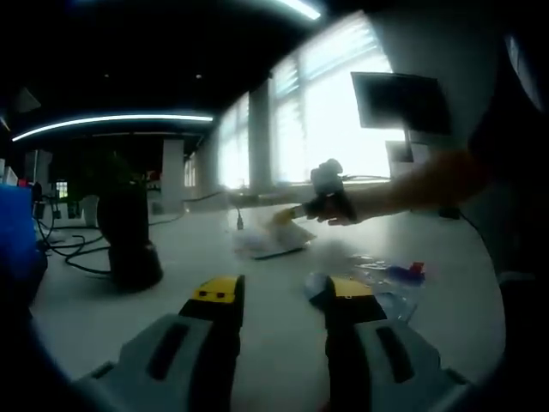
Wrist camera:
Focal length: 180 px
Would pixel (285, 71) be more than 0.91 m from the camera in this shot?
Yep

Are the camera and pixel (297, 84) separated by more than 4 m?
Nope

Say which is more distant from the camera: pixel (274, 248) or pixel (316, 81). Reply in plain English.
pixel (316, 81)

